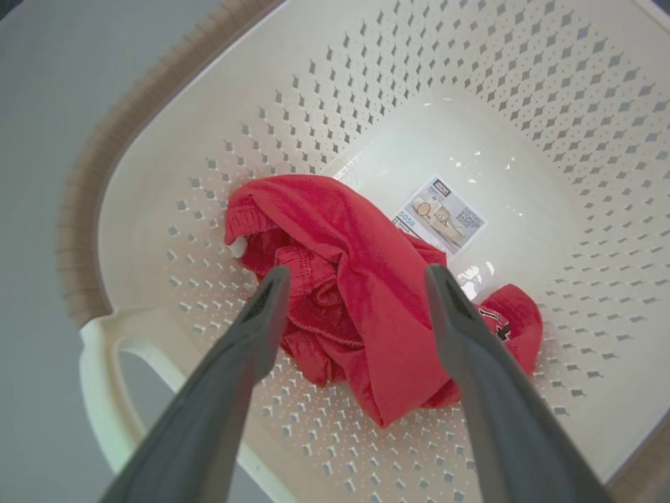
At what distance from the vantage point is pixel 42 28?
28.2cm

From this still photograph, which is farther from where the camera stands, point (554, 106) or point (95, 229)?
point (554, 106)

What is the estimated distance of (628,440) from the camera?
12.5 cm

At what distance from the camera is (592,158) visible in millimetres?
218

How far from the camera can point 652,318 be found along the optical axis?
6.21 inches

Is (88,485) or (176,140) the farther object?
(88,485)

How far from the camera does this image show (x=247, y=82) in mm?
153

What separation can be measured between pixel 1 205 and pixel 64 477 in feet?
0.641

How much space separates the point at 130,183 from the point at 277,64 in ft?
0.272

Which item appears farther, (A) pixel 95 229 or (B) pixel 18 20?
(B) pixel 18 20

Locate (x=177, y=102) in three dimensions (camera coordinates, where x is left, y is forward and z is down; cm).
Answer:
(6.0, 13.3, -5.7)

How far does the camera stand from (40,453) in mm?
213

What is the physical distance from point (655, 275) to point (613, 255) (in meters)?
0.038

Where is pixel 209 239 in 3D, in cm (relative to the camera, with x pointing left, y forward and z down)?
(6.7, 18.7, -0.6)

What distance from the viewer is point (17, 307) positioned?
0.766ft

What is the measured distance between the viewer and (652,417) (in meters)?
0.125

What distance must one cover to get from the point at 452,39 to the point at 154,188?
0.194 m

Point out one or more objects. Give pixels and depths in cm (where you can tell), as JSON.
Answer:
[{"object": "basket", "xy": [535, 105], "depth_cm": 22.7}, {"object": "red clothing", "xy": [354, 279]}]
